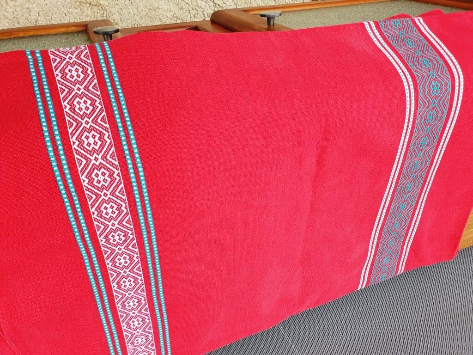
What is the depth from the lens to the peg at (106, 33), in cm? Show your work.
Opposite edges: (93, 32), (119, 30)
True span across the view ≈ 3.5 cm
Span in the image = sqrt((119 - 93)^2 + (32 - 30)^2) = 26 px
Focal length ≈ 360 px
Distance from the camera = focal length * true span / span in the image = 360 * 3.5 / 26 = 48.5 cm
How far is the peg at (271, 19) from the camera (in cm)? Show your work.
Opposite edges: (259, 14), (281, 14)
True span across the view ≈ 3.3 cm
Span in the image = 281 - 259 = 22 px
Distance from the camera = focal length * true span / span in the image = 360 * 3.3 / 22 = 54.0 cm
